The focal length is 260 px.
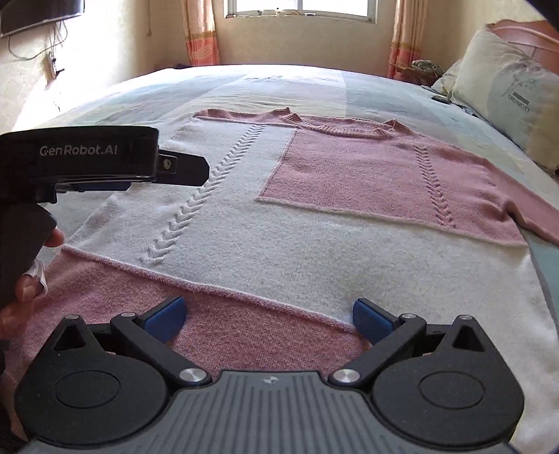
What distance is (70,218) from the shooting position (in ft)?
0.724

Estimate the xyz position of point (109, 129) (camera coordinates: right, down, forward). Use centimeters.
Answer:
(-5.9, -4.0, 7.6)

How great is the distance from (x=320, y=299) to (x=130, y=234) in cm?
15.8

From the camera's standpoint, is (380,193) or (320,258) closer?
(320,258)

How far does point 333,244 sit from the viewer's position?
186mm

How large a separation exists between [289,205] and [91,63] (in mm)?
2222

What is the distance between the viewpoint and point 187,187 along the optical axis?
248 mm

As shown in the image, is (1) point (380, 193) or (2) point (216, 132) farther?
(2) point (216, 132)

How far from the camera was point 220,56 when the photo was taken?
2.108 metres

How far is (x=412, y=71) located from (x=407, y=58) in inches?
21.67

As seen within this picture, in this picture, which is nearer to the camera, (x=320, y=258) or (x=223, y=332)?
(x=223, y=332)

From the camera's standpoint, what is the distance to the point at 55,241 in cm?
12.3

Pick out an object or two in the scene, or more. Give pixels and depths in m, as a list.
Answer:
- pink-and-white sweater [314, 217]: 0.209 m

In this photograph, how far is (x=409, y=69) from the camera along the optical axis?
4.260 feet

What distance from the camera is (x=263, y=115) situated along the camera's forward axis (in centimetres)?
40.8

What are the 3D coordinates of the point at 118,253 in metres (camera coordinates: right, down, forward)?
(-0.119, 0.010, 0.181)

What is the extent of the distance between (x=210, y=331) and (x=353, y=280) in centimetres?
9.4

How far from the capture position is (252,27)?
186.7 centimetres
